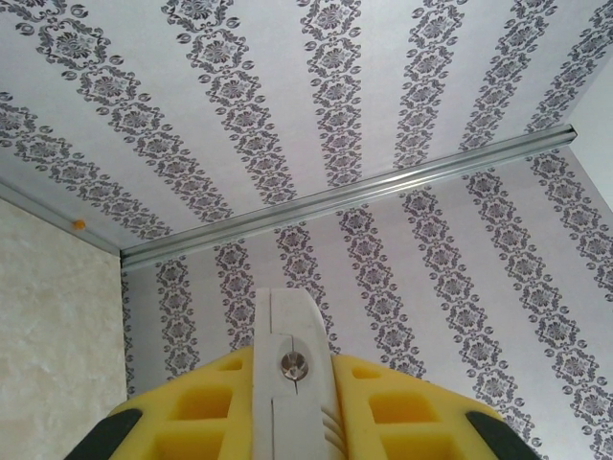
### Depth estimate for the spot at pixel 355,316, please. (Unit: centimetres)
Its depth is about 71.2 centimetres.

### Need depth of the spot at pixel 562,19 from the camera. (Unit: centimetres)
That's 51.3 centimetres.

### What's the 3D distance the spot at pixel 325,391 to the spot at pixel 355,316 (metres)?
Roughly 0.662 metres in a straight line.

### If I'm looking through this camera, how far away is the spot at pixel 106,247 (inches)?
Roughly 29.2 inches.

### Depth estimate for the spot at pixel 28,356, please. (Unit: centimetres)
46.9 centimetres.

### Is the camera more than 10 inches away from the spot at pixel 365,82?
Yes.

